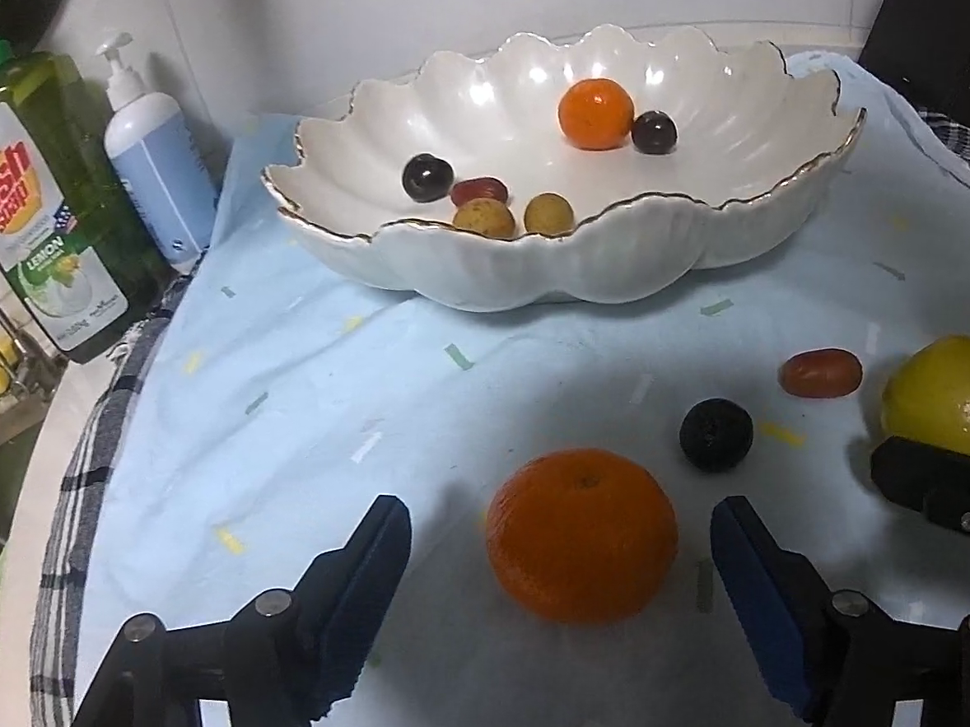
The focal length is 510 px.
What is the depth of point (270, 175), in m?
0.189
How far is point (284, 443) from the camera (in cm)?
17.2
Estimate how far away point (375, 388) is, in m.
0.186
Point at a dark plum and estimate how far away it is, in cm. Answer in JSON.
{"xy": [715, 435], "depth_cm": 14.5}
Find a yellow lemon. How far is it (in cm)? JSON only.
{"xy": [953, 398], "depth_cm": 10.8}
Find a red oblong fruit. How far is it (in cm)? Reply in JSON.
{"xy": [821, 373], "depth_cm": 15.6}
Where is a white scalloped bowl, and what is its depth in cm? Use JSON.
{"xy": [607, 272], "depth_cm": 15.0}
